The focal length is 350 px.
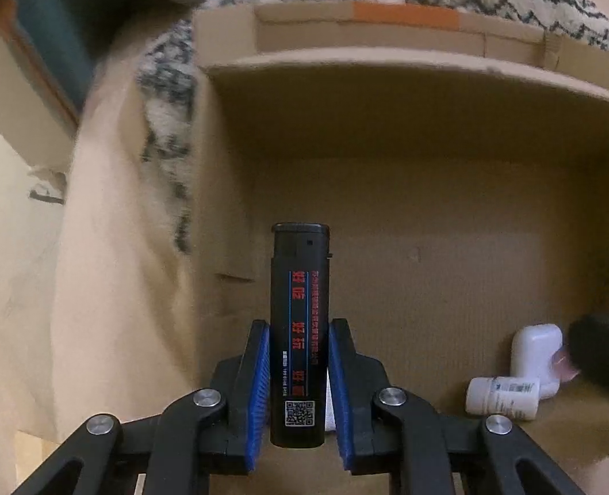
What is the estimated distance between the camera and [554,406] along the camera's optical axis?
0.609 ft

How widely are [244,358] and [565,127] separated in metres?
0.211

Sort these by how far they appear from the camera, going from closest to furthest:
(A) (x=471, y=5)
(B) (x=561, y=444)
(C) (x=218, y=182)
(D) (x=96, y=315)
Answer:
(C) (x=218, y=182), (B) (x=561, y=444), (D) (x=96, y=315), (A) (x=471, y=5)

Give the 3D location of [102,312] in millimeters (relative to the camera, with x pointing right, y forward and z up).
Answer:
(-157, 241, -52)

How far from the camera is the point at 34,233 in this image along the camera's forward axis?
0.825 m

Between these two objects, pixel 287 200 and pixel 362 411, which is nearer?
pixel 362 411

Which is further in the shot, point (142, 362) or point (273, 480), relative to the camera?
point (142, 362)

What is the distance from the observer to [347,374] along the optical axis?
9.0 centimetres

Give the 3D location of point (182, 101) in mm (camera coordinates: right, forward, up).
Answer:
(-90, 235, 107)

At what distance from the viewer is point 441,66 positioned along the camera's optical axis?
0.413ft

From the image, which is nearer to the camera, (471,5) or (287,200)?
(287,200)

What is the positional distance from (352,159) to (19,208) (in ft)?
3.776

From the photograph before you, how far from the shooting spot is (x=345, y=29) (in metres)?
0.264

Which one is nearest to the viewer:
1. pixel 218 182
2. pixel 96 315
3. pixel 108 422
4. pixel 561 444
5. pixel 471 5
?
pixel 108 422

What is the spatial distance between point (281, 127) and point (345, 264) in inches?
3.63

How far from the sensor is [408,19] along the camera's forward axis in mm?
257

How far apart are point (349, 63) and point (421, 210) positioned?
4.79 inches

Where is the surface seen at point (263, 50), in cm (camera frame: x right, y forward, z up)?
(-3.5, 27.3, 17.1)

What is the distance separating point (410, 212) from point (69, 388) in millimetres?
287

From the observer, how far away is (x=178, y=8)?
414mm

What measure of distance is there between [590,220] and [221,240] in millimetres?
275

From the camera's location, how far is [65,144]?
0.682m

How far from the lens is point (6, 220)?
85.5 cm
